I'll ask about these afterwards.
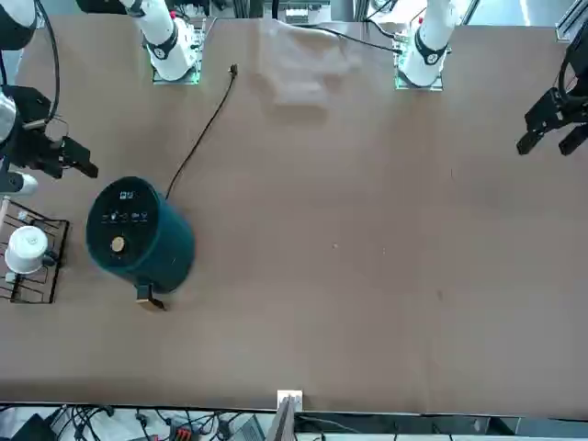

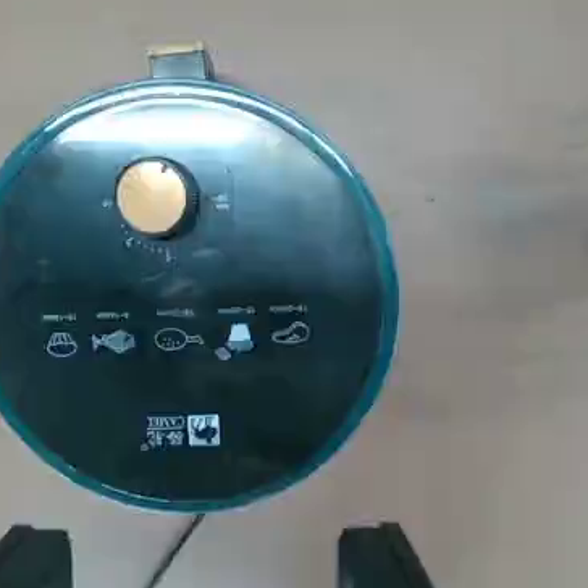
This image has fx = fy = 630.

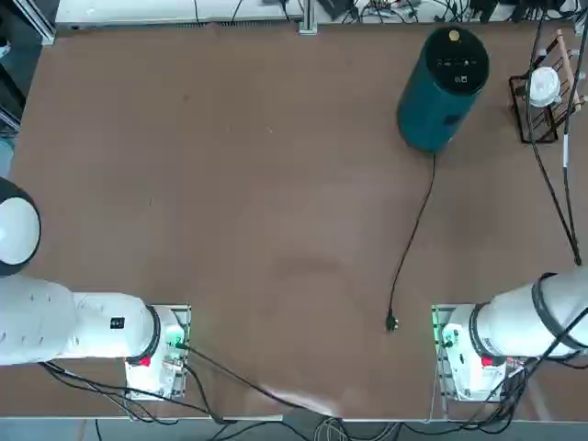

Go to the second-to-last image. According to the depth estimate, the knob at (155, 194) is 26.6 cm from the camera.
